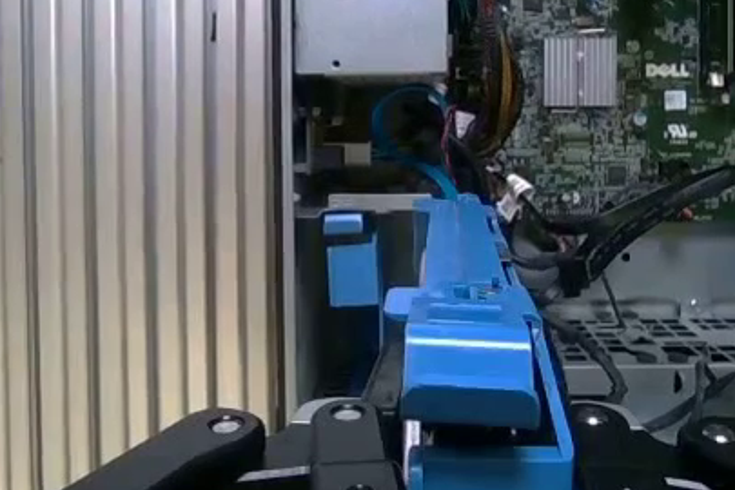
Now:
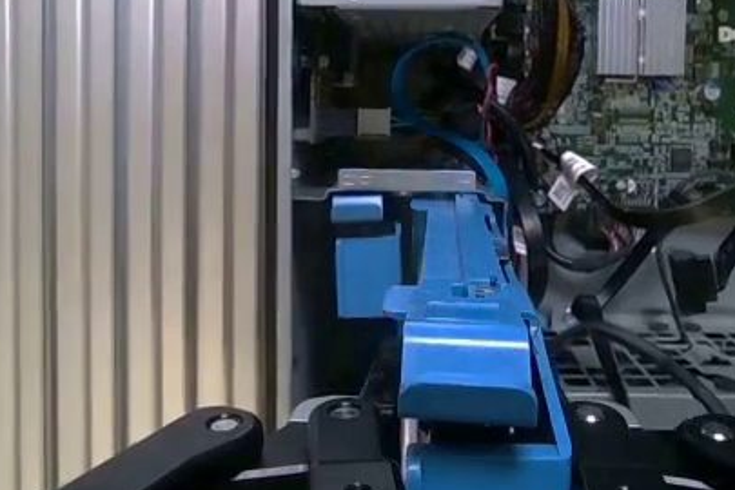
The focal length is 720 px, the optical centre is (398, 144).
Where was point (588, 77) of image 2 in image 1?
[538, 108]
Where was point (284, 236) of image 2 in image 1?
[288, 246]
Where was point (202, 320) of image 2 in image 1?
[220, 315]
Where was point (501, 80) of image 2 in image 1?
[462, 115]
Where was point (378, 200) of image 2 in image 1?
[359, 217]
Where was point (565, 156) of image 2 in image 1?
[509, 178]
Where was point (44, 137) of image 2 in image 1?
[86, 164]
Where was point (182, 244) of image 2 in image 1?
[202, 251]
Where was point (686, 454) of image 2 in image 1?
on the gripper
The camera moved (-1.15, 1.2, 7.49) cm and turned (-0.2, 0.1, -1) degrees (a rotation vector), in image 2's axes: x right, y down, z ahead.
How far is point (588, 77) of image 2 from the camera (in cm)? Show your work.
Same point in image 1: (538, 108)
Lens distortion: small
Without the rotation = (538, 108) rotated by (0.2, -0.1, 1) degrees = (537, 108)
Parallax in x = 537 - 588 = -51 px
Pixels from centre = 537 - 398 = 139 px
Depth = (focal length · move right - pixels from centre · move ahead) / parallax = (720 · (-1.15) - 139 · 7.49) / (-51) = (-828 - 1041.11) / (-51) = -1869.11 / (-51) = 36.6 cm
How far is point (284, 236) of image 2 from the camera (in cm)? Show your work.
Same point in image 1: (288, 246)
Lens distortion: small
Without the rotation = (288, 246) rotated by (0.2, -0.1, 1) degrees = (285, 242)
Parallax in y = 242 - 236 = 6 px, too small to triangulate
Estimated depth ≈ 21.8 cm
